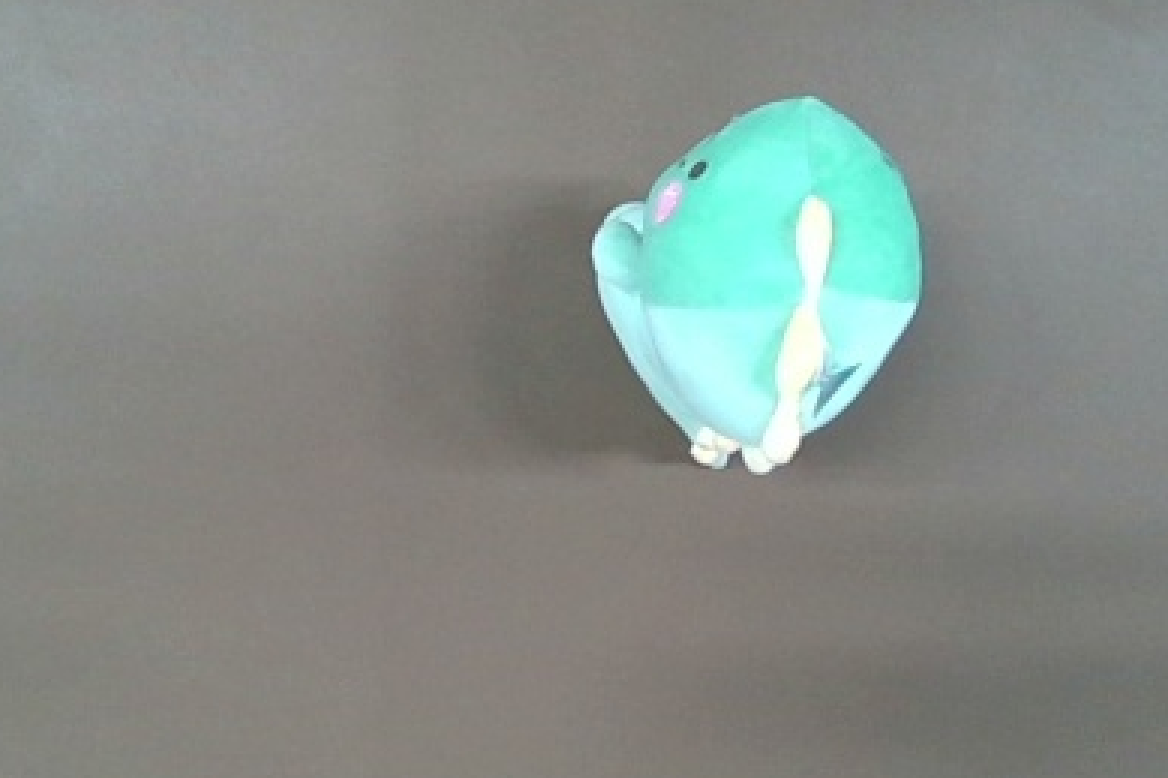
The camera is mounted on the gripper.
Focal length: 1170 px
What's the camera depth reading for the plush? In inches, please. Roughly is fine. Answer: approx. 16 inches
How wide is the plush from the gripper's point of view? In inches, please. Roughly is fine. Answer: approx. 4 inches
